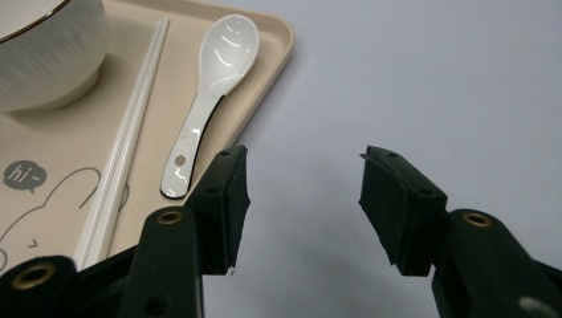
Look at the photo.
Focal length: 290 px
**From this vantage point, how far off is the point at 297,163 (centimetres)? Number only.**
16.7

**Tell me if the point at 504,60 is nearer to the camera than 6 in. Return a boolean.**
false

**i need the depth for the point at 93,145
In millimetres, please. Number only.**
184

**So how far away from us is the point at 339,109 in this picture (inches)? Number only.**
7.3

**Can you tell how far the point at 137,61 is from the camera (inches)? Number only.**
8.8

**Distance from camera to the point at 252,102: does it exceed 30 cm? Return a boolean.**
false

